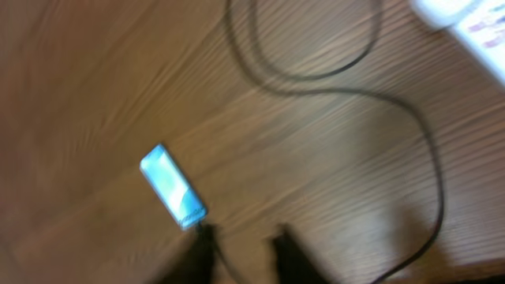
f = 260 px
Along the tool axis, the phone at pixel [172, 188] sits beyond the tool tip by 0.336 meters.
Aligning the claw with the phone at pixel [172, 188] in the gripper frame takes 0.152 meters left and 0.215 meters down.
